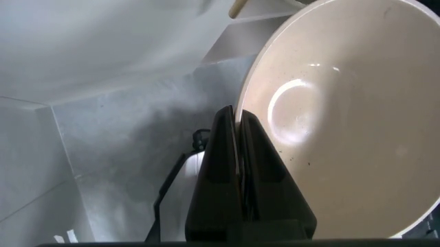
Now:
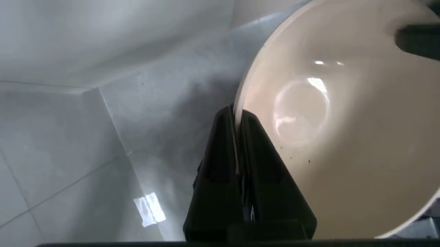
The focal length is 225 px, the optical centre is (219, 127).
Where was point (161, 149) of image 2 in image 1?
[114, 173]
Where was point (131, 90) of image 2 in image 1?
[89, 111]
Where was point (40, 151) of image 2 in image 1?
out of view
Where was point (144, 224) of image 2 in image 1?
out of view
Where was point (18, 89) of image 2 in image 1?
out of view
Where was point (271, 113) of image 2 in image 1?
hidden
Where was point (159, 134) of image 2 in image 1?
[114, 158]
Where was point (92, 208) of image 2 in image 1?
[39, 236]
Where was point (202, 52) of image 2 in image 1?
[165, 82]
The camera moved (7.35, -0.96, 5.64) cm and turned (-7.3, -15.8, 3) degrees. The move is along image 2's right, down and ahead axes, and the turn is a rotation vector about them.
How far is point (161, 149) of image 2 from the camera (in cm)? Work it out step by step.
In image 1: (114, 173)
Lens distortion: small
Corrected for the turn = (114, 173) rotated by (7.3, 15.8, -3) degrees = (185, 144)
Shift in x = 185 - 161 = 24 px
Pixels from centre = 185 - 219 = -34 px
Depth = (focal length * move right - pixels from centre * move ahead) / shift = (225 * 7.35 - (-34) * 5.64) / 24 = (1653.75 - (-191.76)) / 24 = 1845.51 / 24 = 76.9 cm
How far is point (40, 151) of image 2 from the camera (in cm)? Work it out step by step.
In image 1: out of view, so can't triangulate
Depth ~ 42.1 cm
